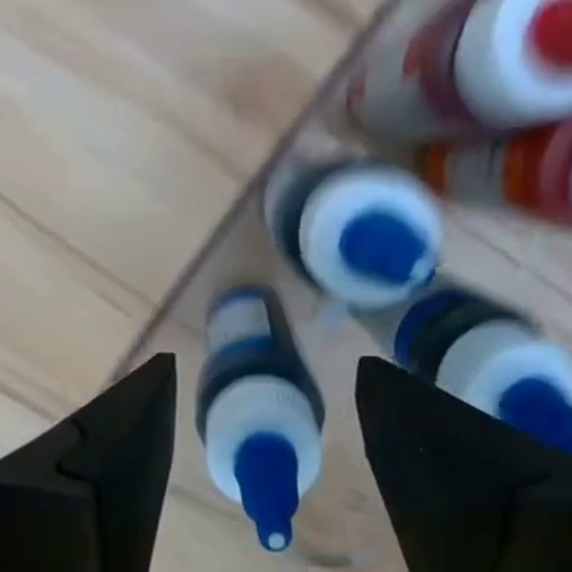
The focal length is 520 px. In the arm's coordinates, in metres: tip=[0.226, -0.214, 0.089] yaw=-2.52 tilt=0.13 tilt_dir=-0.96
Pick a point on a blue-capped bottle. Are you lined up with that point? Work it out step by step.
Blue-capped bottle: at (259, 429)
Going straight down, the gripper lands at: (259, 325)
Gap right in the picture ~ -0.003 m
Gap up in the picture ~ -0.014 m
Picture right, in the arm's axes = (cos(yaw), sin(yaw)) = (cos(-2.52), sin(-2.52)) = (-0.813, -0.582)
Picture up, in the arm's axes = (-sin(yaw), cos(yaw)) = (0.582, -0.813)
Move = gap right * picture right + gap up * picture up = -0.003 * (-0.813, -0.582) + (-0.014) * (0.582, -0.813) = (-0.006, 0.013) m
Goal = tip + move = (0.226, -0.214) + (-0.006, 0.013) = (0.220, -0.201) m
Length of the move = sqrt((-0.006)**2 + 0.013**2) = 0.014 m
Lined up (within 0.02 m)? 0.014 < 0.02, so yes
